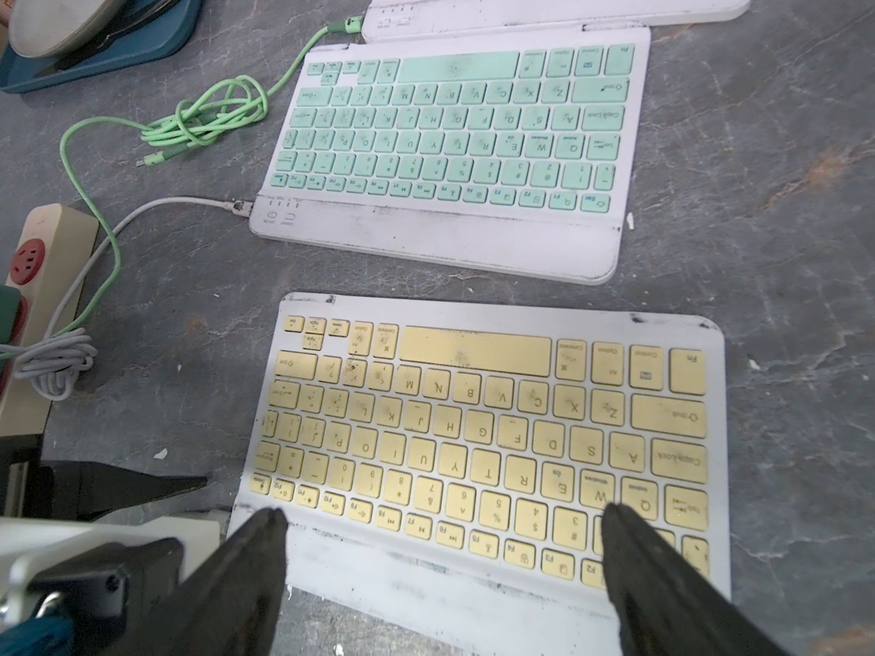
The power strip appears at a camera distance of 320 mm.
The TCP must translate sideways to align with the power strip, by 317 mm left.
